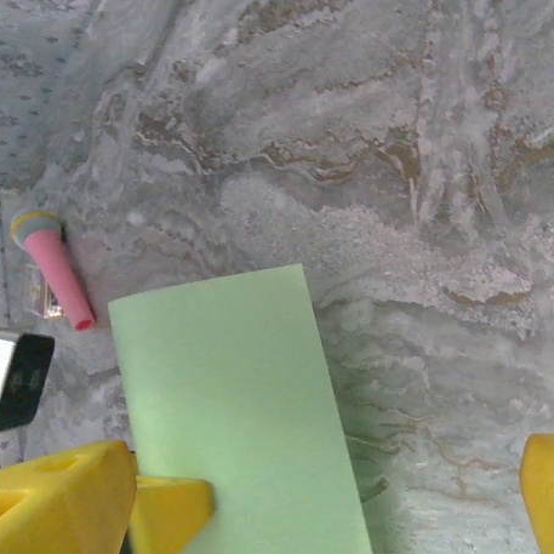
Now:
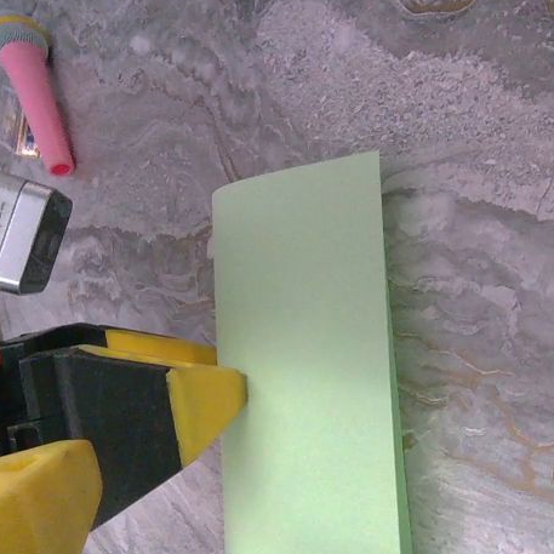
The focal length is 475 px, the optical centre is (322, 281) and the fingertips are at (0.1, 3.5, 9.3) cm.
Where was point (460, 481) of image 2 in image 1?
[422, 505]
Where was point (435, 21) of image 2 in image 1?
[334, 185]
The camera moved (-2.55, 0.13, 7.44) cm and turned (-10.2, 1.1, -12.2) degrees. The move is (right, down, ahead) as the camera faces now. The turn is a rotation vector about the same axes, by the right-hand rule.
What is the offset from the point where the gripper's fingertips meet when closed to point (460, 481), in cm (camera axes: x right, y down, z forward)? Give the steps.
Same point in image 1: (422, 505)
Lens distortion: small
With the camera's turn undone = (422, 505) rotated by (10.2, -1.1, 12.2) degrees = (369, 422)
Shift in x = 369 - 460 = -91 px
Pixels from centre = 369 - 322 = 47 px
Depth = (focal length × move right - pixels from centre × move ahead) / shift = (475 × (-2.55) - 47 × 7.44) / (-91) = (-1211.25 - 349.68) / (-91) = -1560.93 / (-91) = 17.2 cm
Right of the camera = (x - centre x) × depth / focal length = (460 - 322) × 17.2 / 475 = 5.0 cm
Down from the camera = (y - centre y) × depth / focal length = (481 - 281) × 17.2 / 475 = 7.2 cm
Offset = (right, down, depth) - fingertips = (5.0, 7.2, 17.2) - (0.1, 3.5, 9.3) = (4.9, 3.7, 7.9) cm
Between the fingers? no
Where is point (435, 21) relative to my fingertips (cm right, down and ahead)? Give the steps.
Same point in image 1: (334, 185)
Lens distortion: small
With the camera's turn undone = (334, 185) rotated by (10.2, -1.1, 12.2) degrees = (356, 98)
Shift in x = 356 - 435 = -79 px
Pixels from centre = 356 - 322 = 34 px
Depth = (focal length × move right - pixels from centre × move ahead) / shift = (475 × (-2.55) - 34 × 7.44) / (-79) = (-1211.25 - 252.96) / (-79) = -1464.21 / (-79) = 18.5 cm
Right of the camera ≈ 4.4 cm
Down from the camera ≈ -10.3 cm
Offset = (right, down, depth) - fingertips = (4.4, -10.3, 18.5) - (0.1, 3.5, 9.3) = (4.3, -13.8, 9.2) cm
Between the fingers? no
